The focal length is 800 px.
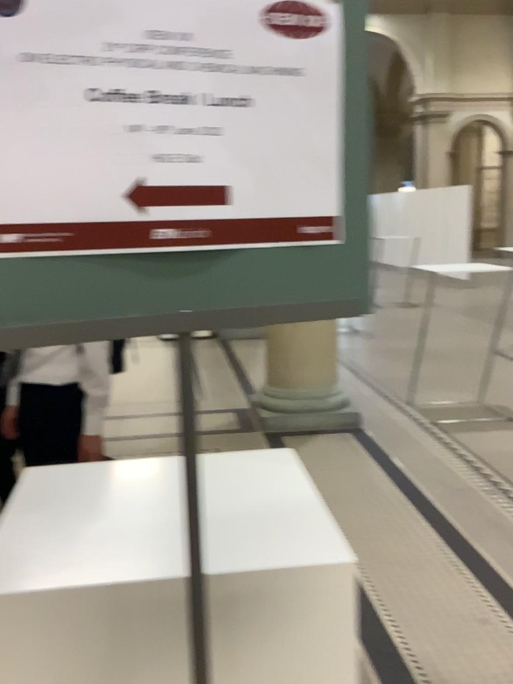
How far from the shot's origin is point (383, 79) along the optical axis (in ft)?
3.07

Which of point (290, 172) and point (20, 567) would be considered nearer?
point (290, 172)

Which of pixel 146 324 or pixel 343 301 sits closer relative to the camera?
pixel 146 324

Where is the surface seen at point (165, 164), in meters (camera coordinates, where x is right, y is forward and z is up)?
(-0.10, 0.88, 0.20)

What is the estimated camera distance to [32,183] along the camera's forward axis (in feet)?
2.69

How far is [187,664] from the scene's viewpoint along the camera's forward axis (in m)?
1.23

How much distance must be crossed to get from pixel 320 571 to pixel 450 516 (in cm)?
288

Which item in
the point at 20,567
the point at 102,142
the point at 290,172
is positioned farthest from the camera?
the point at 20,567

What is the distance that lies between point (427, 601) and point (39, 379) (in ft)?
5.59

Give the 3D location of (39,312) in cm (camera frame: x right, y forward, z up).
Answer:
(-23, 84, 3)

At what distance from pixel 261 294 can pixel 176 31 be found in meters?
0.31

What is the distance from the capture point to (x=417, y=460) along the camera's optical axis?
484 cm

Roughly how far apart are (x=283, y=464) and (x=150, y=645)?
0.57m

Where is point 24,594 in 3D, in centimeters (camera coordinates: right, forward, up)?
(-35, 120, -38)

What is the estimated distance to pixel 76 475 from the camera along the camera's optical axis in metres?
1.68

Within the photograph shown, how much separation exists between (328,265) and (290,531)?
23.8 inches

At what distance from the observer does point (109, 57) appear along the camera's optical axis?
83cm

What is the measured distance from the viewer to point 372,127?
0.95 m

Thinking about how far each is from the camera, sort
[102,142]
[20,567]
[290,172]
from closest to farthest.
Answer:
1. [102,142]
2. [290,172]
3. [20,567]

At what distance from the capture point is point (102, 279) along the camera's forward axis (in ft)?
2.90

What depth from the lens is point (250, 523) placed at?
4.65 feet

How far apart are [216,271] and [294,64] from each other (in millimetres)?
251
